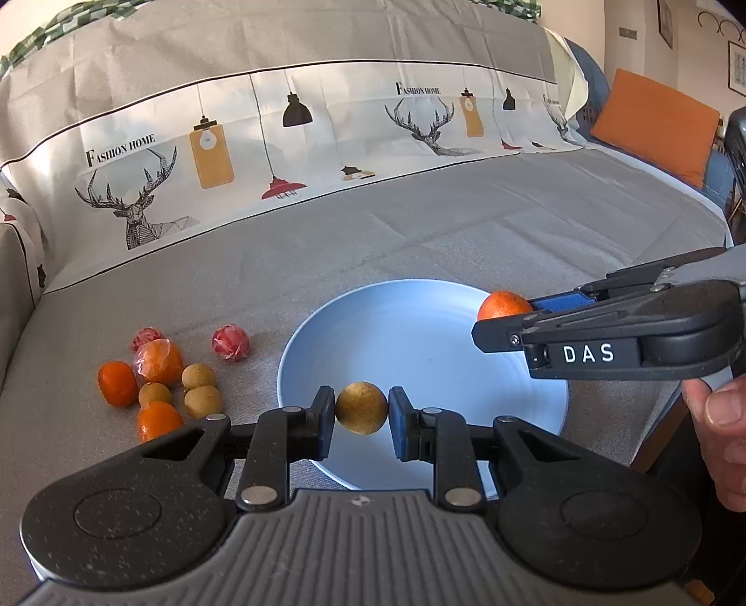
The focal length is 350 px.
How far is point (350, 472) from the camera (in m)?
0.18
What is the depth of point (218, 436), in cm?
8.3
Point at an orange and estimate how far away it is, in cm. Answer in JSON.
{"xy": [117, 383], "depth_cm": 21.5}
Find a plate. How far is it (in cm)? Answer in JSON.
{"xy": [405, 333], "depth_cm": 28.2}
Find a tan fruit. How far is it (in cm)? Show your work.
Location: (361, 409)
Edge pixels: (343, 389), (380, 427)
Apparent size = √((380 − 343)² + (427 − 389)²) = 53 px
Real size ≈ 2.2 cm
Depth = focal length × real size ÷ apparent size = 350 × 2.2 ÷ 53 = 14.5 cm
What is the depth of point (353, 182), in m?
0.56
